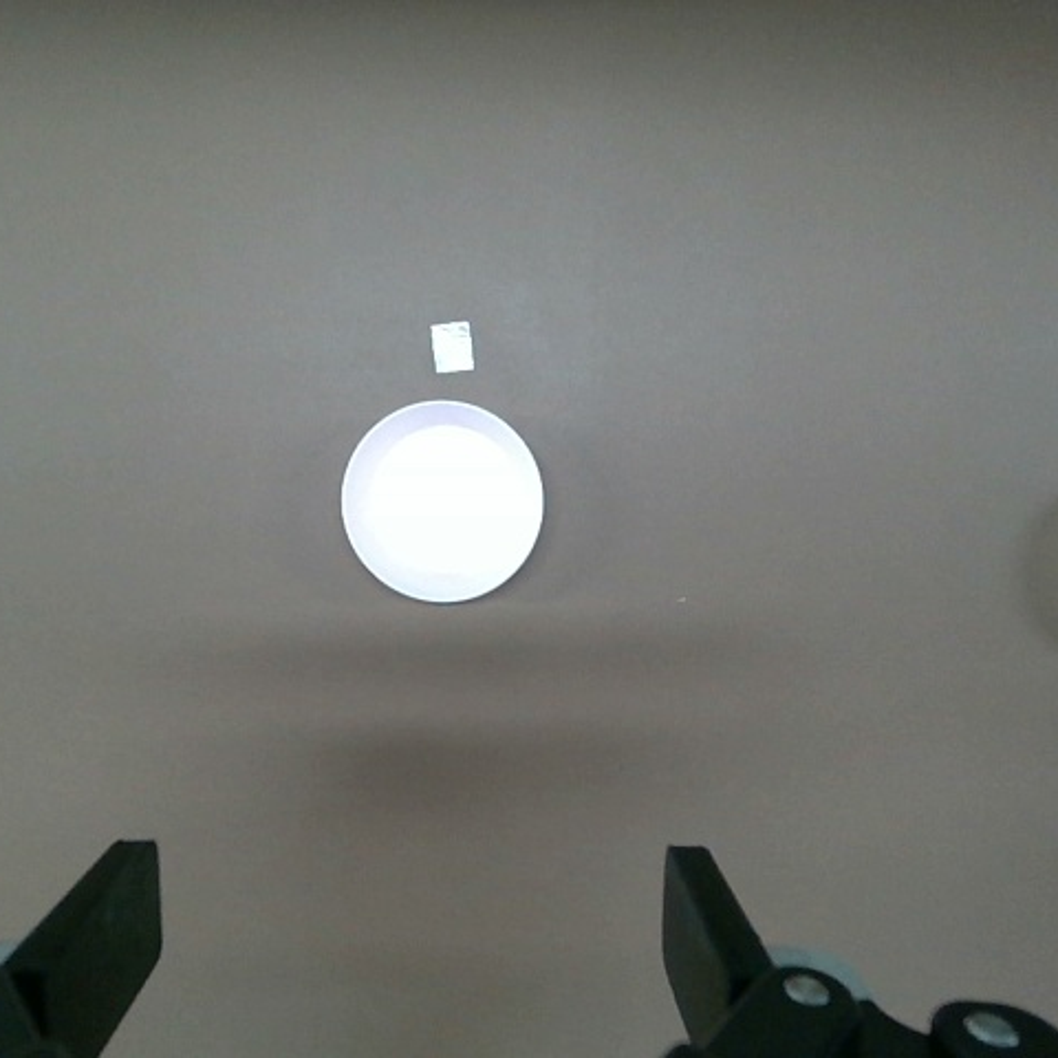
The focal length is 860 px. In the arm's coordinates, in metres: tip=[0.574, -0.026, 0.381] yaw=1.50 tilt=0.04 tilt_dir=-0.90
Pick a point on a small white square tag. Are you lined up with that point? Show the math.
Small white square tag: at (457, 344)
Going straight down, the gripper lands at: (470, 568)
Offset right in the image: about -0.006 m
Offset up in the image: about 0.140 m
Image right, in the arm's axes = (cos(yaw), sin(yaw)) = (cos(1.50), sin(1.50)) = (0.071, 0.997)
Image up, in the arm's axes = (-sin(yaw), cos(yaw)) = (-0.997, 0.071)
Move = offset right * image right + offset up * image up = -0.006 * (0.071, 0.997) + 0.140 * (-0.997, 0.071) = (-0.140, 0.004) m
New position = tip + move = (0.574, -0.026) + (-0.140, 0.004) = (0.434, -0.022) m
Length of the move = sqrt((-0.140)^2 + 0.004^2) = 0.140 m
Lined up (within 0.02 m)? 0.140 >= 0.02, so no
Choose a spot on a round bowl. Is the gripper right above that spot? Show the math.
Round bowl: at (444, 501)
Going straight down, the gripper lands at: (470, 568)
Offset right in the image: about -0.016 m
Offset up in the image: about 0.042 m
Image right, in the arm's axes = (cos(yaw), sin(yaw)) = (cos(1.50), sin(1.50)) = (0.071, 0.997)
Image up, in the arm's axes = (-sin(yaw), cos(yaw)) = (-0.997, 0.071)
Move = offset right * image right + offset up * image up = -0.016 * (0.071, 0.997) + 0.042 * (-0.997, 0.071) = (-0.043, -0.013) m
New position = tip + move = (0.574, -0.026) + (-0.043, -0.013) = (0.531, -0.039) m
Length of the move = sqrt((-0.043)^2 + (-0.013)^2) = 0.045 m
Lined up (within 0.02 m)? 0.045 >= 0.02, so no
